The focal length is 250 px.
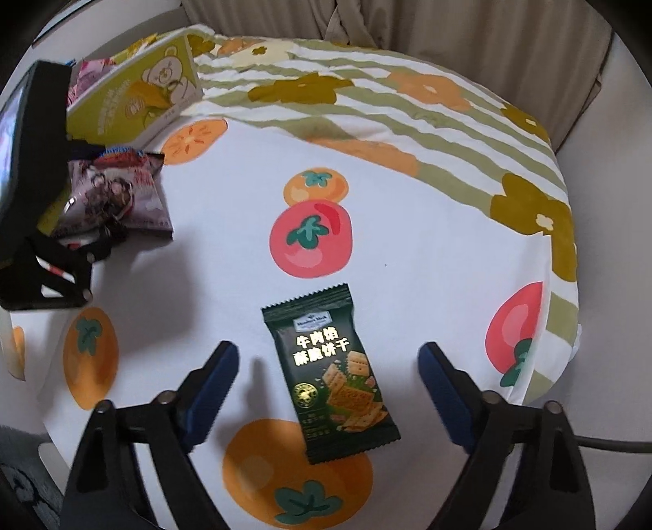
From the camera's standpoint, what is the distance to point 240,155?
0.662 feet

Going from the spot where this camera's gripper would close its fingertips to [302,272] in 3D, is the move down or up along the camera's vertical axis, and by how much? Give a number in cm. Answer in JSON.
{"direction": "up", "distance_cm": 3.9}

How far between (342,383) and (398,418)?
0.040 meters

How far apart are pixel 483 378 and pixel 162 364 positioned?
205 millimetres

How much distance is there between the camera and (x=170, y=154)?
0.208 meters

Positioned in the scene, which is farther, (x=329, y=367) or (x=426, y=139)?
(x=426, y=139)

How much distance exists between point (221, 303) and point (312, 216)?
86mm

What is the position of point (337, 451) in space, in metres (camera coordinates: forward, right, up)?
(0.108, 0.006, -0.091)

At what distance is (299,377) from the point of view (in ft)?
0.404

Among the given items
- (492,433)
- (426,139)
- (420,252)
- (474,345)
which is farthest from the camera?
(426,139)

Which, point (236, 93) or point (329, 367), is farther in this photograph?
point (236, 93)

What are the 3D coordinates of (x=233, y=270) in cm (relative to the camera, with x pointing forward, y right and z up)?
(15.8, -6.2, 0.4)

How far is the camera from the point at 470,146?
1.575 ft

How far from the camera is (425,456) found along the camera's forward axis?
0.362ft

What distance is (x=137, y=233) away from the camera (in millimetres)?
170

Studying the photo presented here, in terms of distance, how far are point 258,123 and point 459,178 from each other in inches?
18.33

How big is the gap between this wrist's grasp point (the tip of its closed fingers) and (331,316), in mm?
17

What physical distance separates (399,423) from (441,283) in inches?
3.59

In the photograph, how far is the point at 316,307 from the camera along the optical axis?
140 millimetres

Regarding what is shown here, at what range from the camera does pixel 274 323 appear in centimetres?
13.7

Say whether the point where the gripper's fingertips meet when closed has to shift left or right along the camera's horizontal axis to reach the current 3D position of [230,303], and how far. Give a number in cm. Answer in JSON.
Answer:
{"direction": "left", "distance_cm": 6.2}

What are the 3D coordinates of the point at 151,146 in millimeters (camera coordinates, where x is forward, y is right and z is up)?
(217, -214, 160)

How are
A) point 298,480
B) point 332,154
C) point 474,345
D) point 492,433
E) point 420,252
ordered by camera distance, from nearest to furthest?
point 492,433, point 298,480, point 474,345, point 420,252, point 332,154

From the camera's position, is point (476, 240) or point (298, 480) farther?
point (476, 240)

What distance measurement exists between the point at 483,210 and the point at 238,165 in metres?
0.433

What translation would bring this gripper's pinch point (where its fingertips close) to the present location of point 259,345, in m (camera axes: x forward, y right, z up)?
(0.010, -0.040, -0.003)

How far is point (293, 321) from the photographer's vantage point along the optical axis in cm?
13.6
